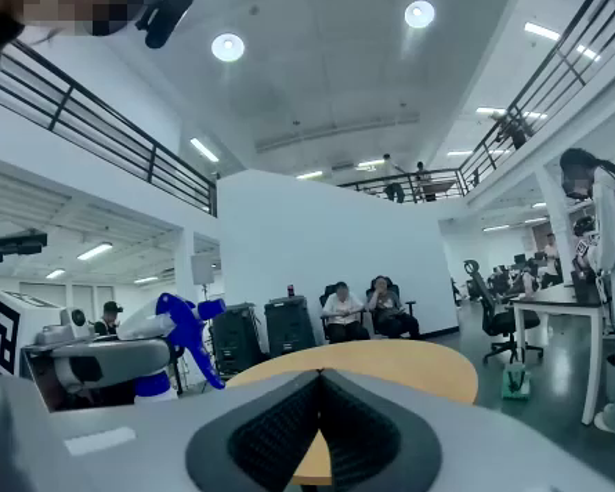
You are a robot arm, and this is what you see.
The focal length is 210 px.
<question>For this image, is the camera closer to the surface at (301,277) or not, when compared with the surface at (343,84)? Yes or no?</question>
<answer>yes</answer>
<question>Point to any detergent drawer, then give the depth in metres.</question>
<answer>not in view</answer>
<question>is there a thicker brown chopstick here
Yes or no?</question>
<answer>no</answer>
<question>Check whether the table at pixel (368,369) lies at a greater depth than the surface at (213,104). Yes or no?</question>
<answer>no</answer>
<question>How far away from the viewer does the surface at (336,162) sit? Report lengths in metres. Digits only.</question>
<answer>6.05</answer>
